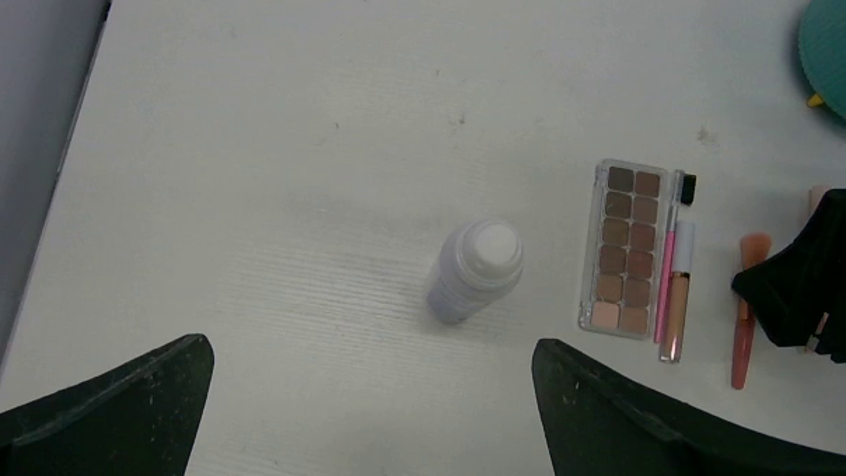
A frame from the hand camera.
Q: A rangefinder aimed at the white bottle near (x=476, y=269) accidentally measured the brown eyeshadow palette instead. Is the resulting reading for the white bottle near (x=476, y=269) too low or too high?
A: too high
Q: If only the left half of the picture were kept, would the brown eyeshadow palette be cropped out?
A: yes
Q: Which side of the frame, right or left, would you cut away to lose the brown eyeshadow palette while keeping the white bottle near (x=476, y=269)?
A: right
